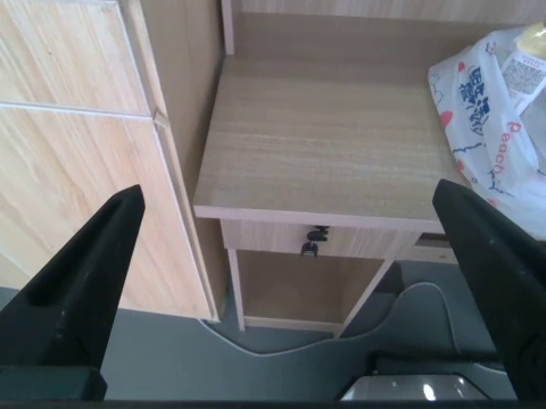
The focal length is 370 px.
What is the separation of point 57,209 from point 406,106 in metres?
0.60

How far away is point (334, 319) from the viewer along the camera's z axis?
1.02 meters

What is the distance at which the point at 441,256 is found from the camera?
61.5cm

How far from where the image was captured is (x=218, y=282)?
0.96 meters

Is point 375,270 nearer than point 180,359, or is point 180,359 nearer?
point 375,270

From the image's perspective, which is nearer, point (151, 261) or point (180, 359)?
point (151, 261)

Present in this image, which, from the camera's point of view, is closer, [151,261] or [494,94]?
[494,94]

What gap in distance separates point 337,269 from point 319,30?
0.65m

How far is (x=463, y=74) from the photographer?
0.58 m

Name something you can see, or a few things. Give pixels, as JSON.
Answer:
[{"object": "bag", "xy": [526, 125]}]

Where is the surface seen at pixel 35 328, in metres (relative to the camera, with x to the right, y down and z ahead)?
(-0.048, 0.025, 0.072)

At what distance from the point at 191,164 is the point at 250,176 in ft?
0.35

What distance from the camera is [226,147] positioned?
0.55m

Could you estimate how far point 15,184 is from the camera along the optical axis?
567 millimetres

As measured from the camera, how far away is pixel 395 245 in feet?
1.94

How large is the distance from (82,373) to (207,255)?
708 millimetres

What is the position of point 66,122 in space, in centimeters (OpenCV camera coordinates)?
(-25.0, -10.0, 44.2)

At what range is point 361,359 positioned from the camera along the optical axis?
1.08 m
